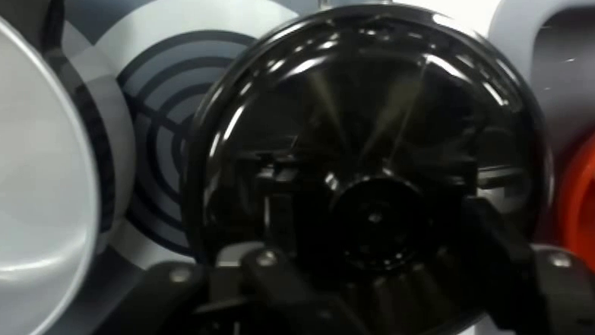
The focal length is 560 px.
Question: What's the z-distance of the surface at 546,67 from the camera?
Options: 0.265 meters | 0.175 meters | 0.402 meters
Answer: 0.265 meters

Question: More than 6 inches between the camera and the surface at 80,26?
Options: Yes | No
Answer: Yes

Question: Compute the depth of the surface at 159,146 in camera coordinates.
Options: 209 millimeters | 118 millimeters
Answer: 209 millimeters

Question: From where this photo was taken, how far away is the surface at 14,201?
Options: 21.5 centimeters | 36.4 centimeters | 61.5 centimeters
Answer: 21.5 centimeters

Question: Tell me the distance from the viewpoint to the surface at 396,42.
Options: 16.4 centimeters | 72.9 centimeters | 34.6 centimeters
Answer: 16.4 centimeters

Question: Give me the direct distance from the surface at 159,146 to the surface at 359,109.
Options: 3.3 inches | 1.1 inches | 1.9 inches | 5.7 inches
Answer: 3.3 inches

